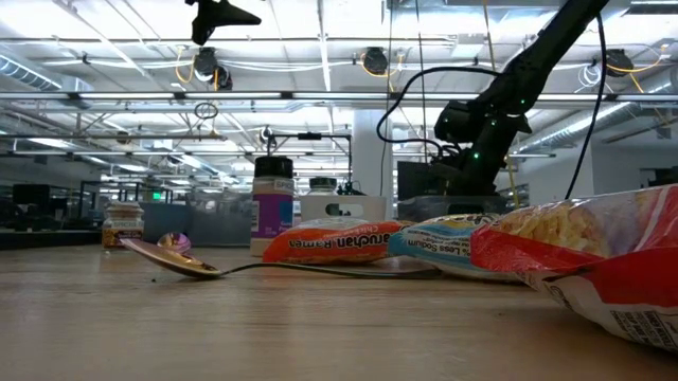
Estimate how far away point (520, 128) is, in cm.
56.1
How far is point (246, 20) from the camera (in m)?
0.524
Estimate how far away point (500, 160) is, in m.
0.571
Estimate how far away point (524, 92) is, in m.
0.538
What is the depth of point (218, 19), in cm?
51.6
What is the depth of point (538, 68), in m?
0.528
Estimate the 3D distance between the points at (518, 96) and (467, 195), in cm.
17.1
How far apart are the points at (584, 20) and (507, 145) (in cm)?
20.2
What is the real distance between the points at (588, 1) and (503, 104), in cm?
17.0
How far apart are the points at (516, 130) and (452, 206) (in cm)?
16.1
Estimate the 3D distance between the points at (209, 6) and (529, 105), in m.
0.527
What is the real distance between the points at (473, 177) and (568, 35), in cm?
24.5
